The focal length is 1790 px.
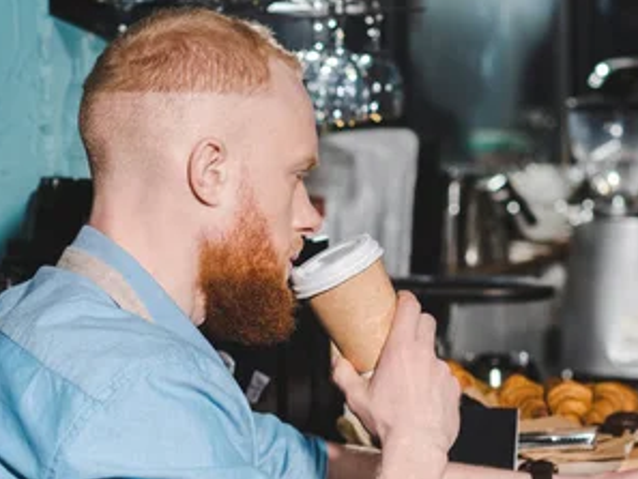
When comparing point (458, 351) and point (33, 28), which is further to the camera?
point (458, 351)

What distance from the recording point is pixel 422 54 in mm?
8021

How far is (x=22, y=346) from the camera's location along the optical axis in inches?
60.4

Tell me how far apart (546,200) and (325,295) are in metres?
3.58

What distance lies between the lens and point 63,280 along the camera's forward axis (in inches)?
63.1

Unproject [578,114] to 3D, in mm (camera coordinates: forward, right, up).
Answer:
(4177, 608, 292)

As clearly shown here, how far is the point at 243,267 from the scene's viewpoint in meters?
1.64

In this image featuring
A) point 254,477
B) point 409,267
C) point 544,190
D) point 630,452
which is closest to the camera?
point 254,477

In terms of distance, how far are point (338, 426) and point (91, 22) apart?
97cm

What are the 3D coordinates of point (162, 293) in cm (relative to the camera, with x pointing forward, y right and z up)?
(162, -14, -5)

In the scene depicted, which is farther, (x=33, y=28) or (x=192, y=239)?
(x=33, y=28)

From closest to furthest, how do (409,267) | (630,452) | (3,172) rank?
(630,452) < (3,172) < (409,267)

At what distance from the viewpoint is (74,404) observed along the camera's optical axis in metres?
1.48

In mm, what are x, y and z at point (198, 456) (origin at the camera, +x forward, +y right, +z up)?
(1462, -98, -177)

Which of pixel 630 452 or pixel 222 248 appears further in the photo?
pixel 630 452

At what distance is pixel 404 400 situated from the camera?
5.39ft

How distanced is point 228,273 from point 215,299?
0.03 metres

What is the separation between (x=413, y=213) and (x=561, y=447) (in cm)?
209

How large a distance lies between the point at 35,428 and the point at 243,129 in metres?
0.32

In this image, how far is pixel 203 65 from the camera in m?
1.61

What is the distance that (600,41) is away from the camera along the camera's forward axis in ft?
27.7

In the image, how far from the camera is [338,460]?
6.92 feet

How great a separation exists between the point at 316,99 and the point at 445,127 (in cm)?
471
